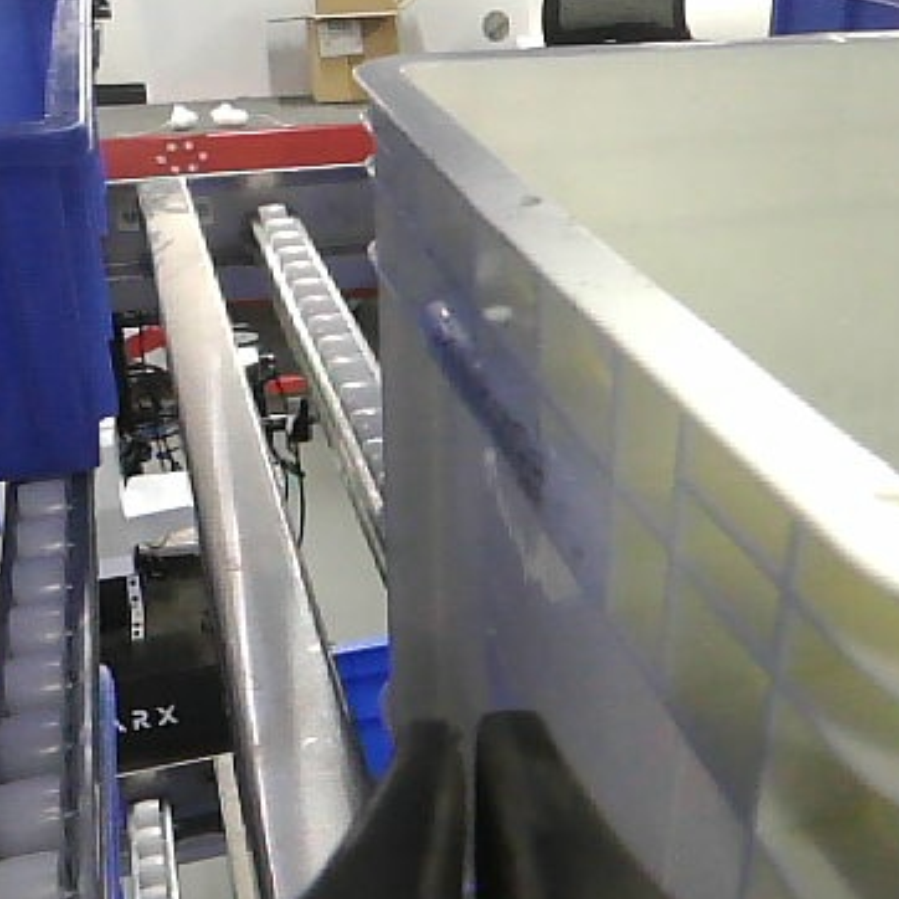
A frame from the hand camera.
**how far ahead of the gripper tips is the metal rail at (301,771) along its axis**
0.211m

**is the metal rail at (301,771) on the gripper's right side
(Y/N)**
N

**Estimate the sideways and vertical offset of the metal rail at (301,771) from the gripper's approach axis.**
0.047m to the left, then 0.141m down

